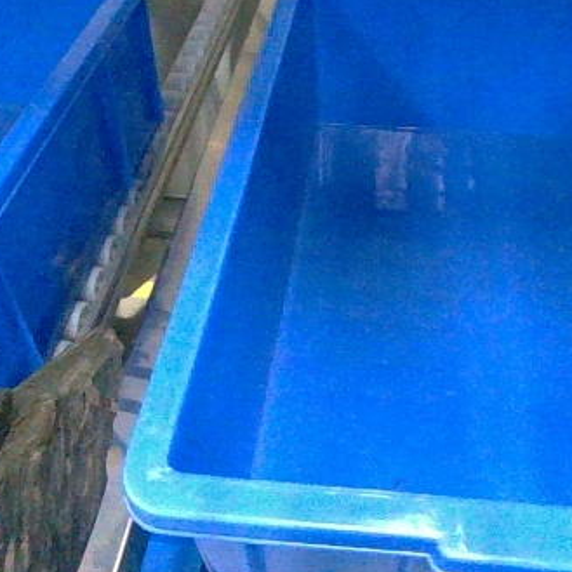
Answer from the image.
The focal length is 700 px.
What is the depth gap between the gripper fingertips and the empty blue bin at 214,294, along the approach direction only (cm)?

about 18.9 centimeters

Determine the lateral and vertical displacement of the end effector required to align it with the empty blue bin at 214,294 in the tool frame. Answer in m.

0.066 meters left, 0.137 meters down

